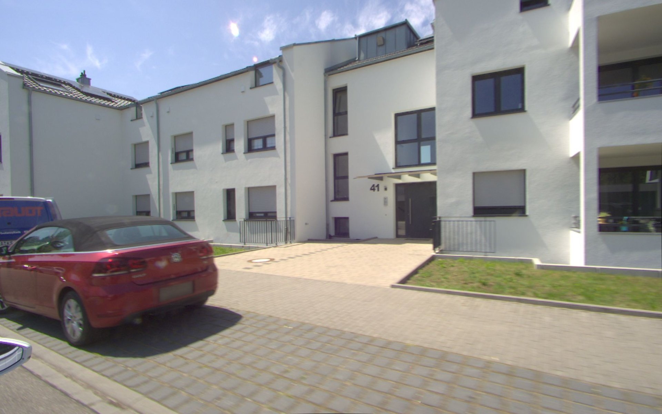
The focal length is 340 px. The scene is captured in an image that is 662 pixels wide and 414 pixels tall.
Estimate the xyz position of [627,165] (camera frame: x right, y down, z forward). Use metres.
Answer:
(8.27, -1.29, 9.45)

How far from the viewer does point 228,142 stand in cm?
1597

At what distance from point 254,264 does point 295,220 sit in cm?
493

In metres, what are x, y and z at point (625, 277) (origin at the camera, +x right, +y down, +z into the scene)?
(5.79, 1.22, 6.66)

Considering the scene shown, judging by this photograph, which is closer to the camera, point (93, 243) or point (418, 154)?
point (93, 243)

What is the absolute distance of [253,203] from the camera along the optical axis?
15.1 meters

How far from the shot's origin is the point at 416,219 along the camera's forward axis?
1384 cm

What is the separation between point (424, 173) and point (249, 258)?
648cm

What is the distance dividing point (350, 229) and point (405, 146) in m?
4.50

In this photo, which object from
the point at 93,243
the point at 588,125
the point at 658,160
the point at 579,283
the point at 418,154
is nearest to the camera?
the point at 93,243

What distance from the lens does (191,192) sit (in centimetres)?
1728

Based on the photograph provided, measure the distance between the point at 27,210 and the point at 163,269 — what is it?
6.12m

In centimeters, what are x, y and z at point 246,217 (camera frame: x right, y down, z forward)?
(-379, 16, 1511)

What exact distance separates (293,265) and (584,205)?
7045mm

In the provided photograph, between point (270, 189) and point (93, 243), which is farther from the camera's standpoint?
point (270, 189)

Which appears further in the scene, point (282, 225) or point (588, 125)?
point (282, 225)

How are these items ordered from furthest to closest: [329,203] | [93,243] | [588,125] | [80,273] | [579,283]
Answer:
[329,203]
[588,125]
[579,283]
[93,243]
[80,273]

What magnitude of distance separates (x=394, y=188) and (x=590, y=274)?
315 inches

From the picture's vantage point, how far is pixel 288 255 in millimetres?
10228

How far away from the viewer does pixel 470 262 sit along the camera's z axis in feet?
28.5

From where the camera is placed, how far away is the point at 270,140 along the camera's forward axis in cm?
1470

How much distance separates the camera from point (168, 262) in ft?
13.6

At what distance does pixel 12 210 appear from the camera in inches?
294
